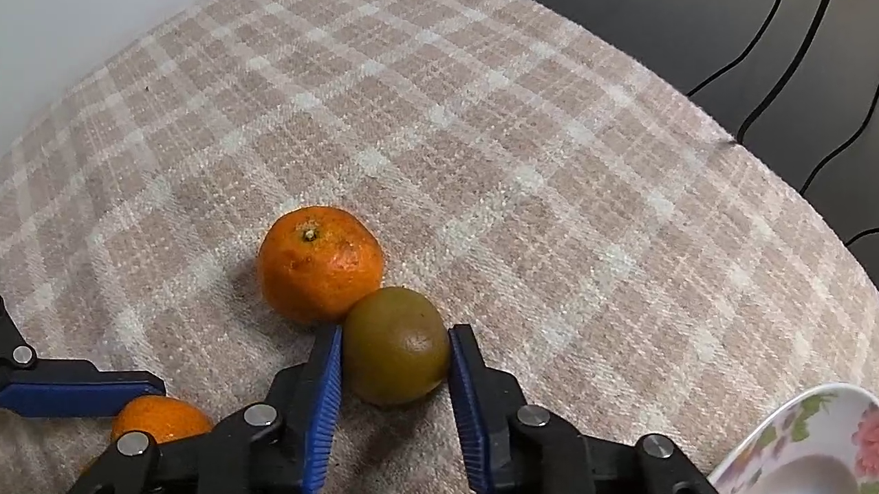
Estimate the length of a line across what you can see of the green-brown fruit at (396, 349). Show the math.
Physical size ≈ 3.3 cm
Edges: (396, 287), (396, 404)
Apparent size = 404 − 287 = 117 px
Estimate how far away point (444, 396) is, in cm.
12.4
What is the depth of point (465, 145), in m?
0.17
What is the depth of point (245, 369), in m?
0.13
